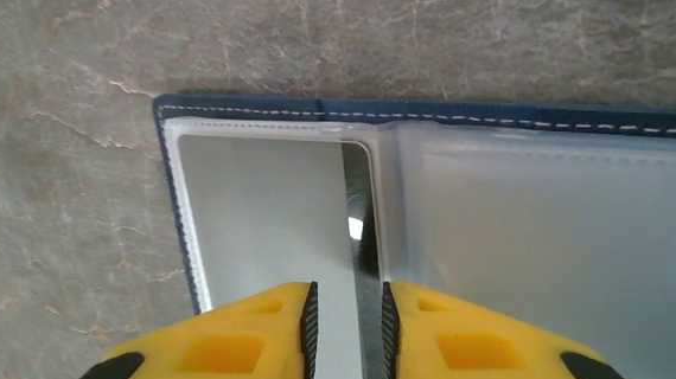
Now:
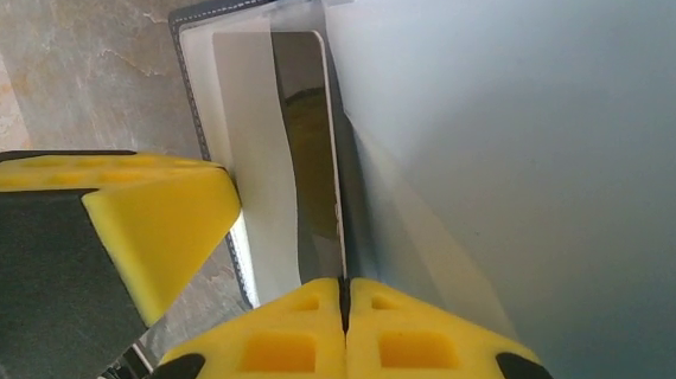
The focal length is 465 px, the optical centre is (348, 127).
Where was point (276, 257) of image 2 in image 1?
hidden
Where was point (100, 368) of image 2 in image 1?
out of view
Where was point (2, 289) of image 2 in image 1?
out of view
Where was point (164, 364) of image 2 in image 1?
on the gripper
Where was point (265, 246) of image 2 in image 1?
hidden
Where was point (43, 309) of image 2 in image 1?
out of view
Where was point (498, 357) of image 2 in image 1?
on the gripper
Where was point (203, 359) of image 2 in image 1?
on the gripper
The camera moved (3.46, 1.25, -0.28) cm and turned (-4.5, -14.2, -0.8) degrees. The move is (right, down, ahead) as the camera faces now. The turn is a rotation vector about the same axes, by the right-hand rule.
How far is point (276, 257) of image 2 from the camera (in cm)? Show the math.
Match in image 1: hidden, so can't triangulate
Depth ~ 13.6 cm
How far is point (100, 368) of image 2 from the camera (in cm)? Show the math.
Match in image 1: out of view, so can't triangulate
Depth ~ 10.6 cm
